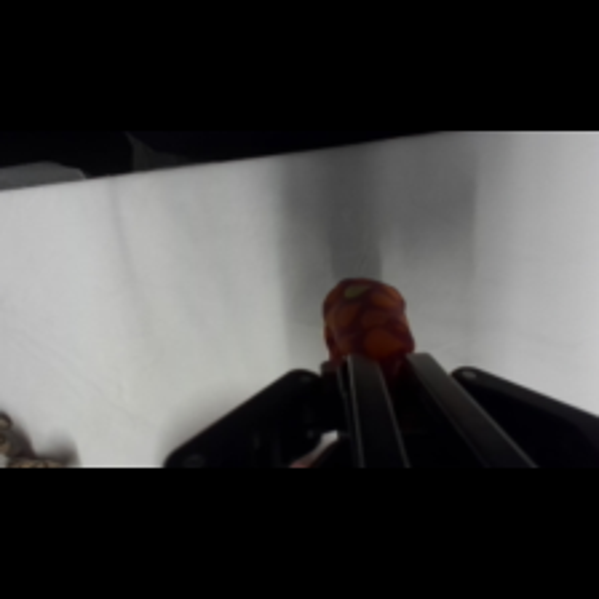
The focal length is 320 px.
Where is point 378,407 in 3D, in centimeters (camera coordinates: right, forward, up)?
(2.1, 8.7, -2.8)

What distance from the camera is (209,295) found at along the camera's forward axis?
25.4cm

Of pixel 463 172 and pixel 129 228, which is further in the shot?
pixel 129 228

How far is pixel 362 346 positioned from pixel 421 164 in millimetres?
159

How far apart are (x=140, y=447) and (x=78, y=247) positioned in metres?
0.180

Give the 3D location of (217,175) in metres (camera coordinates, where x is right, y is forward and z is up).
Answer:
(-0.060, 0.234, 0.093)

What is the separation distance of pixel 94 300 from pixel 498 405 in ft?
0.925

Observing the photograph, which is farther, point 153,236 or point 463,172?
point 153,236

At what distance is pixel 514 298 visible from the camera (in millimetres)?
236

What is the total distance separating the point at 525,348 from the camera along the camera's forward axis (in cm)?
24.3

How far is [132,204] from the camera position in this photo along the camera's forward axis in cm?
24.3

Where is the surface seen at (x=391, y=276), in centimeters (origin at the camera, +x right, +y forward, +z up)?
(6.7, 23.9, 2.0)

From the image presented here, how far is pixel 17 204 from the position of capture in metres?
0.250

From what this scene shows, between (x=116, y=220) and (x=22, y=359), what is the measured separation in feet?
0.504

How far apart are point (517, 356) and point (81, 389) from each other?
0.358m

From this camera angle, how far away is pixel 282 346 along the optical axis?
0.847 feet

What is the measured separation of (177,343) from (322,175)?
0.569 ft

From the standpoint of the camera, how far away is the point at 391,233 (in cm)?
23.3

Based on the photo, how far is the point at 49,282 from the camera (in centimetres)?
26.2

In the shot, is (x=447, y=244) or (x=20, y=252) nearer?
(x=447, y=244)

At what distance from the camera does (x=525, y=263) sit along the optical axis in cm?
23.0
